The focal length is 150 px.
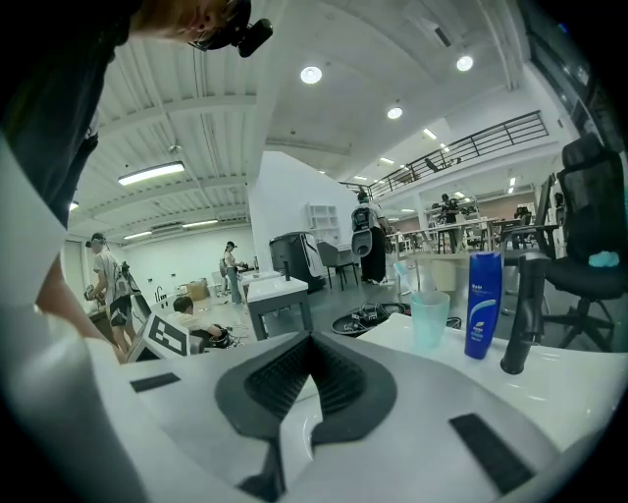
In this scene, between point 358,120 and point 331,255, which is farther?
point 358,120

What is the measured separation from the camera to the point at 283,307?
2.980 ft

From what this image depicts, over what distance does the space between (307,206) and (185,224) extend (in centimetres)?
355.9

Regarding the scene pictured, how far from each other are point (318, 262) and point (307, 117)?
15.266ft

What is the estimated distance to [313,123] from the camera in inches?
157.61

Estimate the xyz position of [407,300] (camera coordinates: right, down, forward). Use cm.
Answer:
(102.5, 49.0, 143.0)

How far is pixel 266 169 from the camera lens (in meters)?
2.885

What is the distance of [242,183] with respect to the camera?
2.591m

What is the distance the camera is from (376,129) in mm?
4384

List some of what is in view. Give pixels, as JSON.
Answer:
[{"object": "blue bottle", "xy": [485, 305]}]

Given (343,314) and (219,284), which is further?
(219,284)

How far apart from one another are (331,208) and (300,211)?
0.900 meters

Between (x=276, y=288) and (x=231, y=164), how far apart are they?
2443 millimetres

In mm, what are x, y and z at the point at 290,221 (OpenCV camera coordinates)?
(-502, -739, 3187)

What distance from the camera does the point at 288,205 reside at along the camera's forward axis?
317.7 cm

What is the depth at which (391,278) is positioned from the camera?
2381mm

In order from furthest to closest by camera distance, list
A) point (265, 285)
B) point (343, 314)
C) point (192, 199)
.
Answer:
point (192, 199), point (343, 314), point (265, 285)

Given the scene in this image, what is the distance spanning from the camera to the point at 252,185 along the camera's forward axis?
95.19 inches
